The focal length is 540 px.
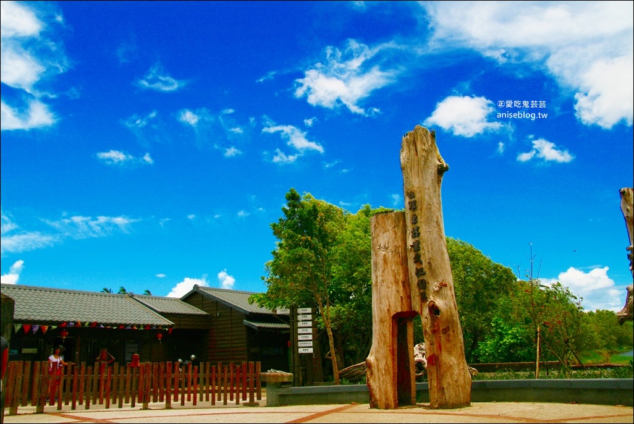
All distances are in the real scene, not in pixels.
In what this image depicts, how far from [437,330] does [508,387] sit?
7.43ft

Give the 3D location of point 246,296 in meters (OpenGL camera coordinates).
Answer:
(-3.71, -4.42, -28.20)

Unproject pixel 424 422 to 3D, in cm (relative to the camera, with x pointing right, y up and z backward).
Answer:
(135, -264, -676)

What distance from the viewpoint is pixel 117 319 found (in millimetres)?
19344

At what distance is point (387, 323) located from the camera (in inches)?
348

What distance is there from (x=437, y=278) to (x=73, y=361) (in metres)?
14.6

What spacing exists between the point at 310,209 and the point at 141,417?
856 cm

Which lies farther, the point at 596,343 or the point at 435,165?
the point at 596,343

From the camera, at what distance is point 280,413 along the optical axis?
8.93m

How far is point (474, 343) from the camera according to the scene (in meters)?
25.2

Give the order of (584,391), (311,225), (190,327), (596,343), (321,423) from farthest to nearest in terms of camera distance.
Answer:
(190,327), (596,343), (311,225), (584,391), (321,423)

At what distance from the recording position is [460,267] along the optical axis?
22.3 m

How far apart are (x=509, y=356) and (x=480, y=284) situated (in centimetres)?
505

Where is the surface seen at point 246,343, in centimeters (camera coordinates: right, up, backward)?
(-306, -576, -2352)

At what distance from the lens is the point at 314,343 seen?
2022 cm

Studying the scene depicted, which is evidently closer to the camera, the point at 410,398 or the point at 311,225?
the point at 410,398

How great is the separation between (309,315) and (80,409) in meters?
5.31

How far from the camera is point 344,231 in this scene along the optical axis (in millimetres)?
21125

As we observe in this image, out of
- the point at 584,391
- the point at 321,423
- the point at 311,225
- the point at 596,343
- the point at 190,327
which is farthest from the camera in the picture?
the point at 190,327

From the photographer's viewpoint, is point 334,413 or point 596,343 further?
point 596,343

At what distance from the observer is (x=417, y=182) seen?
908 centimetres

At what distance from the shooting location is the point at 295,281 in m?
17.2

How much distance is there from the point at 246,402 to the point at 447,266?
5.72 metres
